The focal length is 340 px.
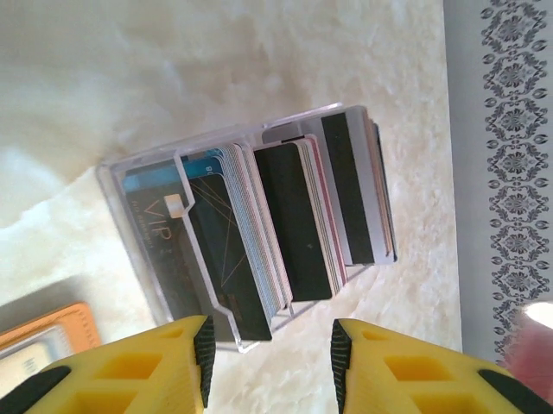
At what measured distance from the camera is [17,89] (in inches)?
5.47

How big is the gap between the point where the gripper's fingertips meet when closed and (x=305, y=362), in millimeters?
200

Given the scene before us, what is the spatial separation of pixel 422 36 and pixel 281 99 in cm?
28.3

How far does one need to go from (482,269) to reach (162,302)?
52.6cm

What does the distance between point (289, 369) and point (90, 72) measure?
234 millimetres

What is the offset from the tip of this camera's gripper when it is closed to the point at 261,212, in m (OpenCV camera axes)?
(-0.005, -0.033, 0.064)

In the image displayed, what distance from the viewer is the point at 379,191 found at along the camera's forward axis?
182 millimetres

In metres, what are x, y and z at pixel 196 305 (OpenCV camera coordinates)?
(-0.037, 0.047, 0.168)

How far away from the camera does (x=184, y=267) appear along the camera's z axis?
16.1 cm

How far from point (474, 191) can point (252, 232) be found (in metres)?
0.482

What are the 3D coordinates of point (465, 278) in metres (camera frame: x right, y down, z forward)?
(0.316, 0.111, 0.548)

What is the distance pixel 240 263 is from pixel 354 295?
19.8 centimetres

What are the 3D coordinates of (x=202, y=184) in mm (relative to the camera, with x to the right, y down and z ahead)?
(-29, -11, 145)

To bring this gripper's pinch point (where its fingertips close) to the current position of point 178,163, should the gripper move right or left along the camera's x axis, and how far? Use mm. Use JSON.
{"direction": "left", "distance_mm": 39}

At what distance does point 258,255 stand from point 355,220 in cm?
6.2

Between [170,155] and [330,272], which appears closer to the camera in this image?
[170,155]

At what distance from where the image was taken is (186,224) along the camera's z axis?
153 millimetres

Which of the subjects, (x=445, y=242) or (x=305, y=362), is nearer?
(x=305, y=362)

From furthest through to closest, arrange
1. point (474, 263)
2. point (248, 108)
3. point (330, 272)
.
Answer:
1. point (474, 263)
2. point (248, 108)
3. point (330, 272)

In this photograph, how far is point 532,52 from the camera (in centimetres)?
43.7

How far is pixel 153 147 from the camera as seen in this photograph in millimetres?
180

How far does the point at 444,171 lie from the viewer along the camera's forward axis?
47.6 centimetres

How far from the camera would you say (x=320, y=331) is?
284 mm

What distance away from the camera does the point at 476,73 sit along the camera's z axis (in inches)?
18.96

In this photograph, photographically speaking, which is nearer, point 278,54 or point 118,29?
point 118,29

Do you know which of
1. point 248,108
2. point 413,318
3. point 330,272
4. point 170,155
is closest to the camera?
point 170,155

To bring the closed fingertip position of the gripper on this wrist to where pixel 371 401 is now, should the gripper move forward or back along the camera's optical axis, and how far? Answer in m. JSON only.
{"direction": "back", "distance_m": 0.033}
